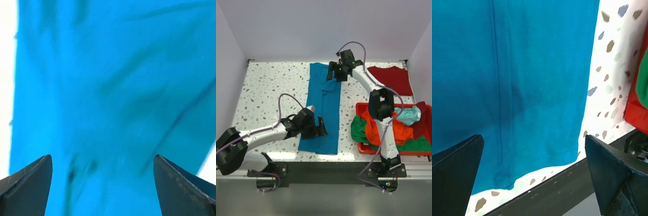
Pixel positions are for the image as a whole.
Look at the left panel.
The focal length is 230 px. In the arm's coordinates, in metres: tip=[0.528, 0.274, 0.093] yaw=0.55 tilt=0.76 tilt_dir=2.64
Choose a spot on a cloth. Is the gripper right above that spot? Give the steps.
Cloth: pixel (128, 94)
Going straight down, the gripper lands at: (133, 136)
Error right in the picture ≈ -0.005 m
Error up in the picture ≈ 0.038 m
Picture right, in the arm's axes = (cos(yaw), sin(yaw)) = (cos(0.55), sin(0.55)) = (0.853, 0.523)
Picture up, in the arm's axes = (-sin(yaw), cos(yaw)) = (-0.523, 0.853)
Move = error right × picture right + error up × picture up = -0.005 × (0.853, 0.523) + 0.038 × (-0.523, 0.853) = (-0.024, 0.030) m
Target = tip + move = (0.528, 0.274) + (-0.024, 0.030) = (0.504, 0.304) m
Length of the move = √((-0.024)² + 0.030²) = 0.038 m
Lined up (within 0.02 m)? 0.038 ≥ 0.02, so no
